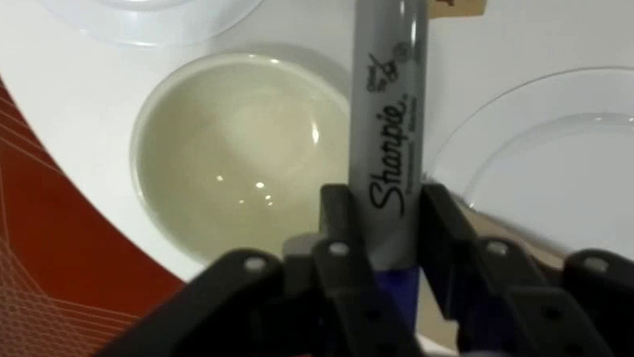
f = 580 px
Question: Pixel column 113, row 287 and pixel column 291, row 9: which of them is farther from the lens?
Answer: Pixel column 113, row 287

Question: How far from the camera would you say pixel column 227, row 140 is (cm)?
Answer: 34.5cm

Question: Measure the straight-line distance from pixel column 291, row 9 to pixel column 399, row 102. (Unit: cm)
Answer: 18.2cm

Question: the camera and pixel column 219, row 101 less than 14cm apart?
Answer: No

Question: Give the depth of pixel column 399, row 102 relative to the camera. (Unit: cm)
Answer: 15.4cm

